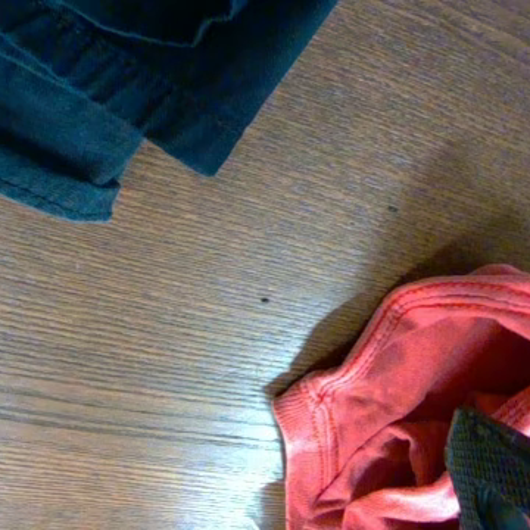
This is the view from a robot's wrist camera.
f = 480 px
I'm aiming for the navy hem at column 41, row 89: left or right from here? Confirmed: left.
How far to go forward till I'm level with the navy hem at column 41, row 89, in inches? Close to 1.4 inches.
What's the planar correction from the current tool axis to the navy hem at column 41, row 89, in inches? It's 1.4 inches to the left and 2.4 inches up.
